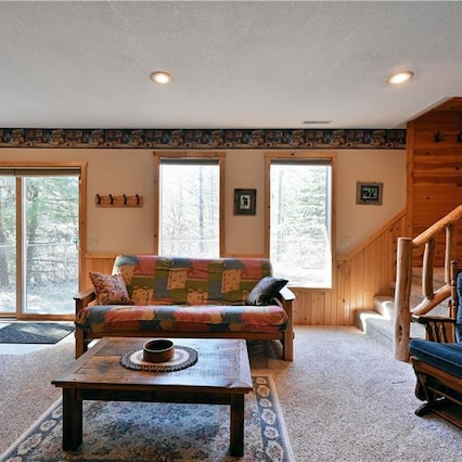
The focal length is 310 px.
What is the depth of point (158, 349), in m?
1.896
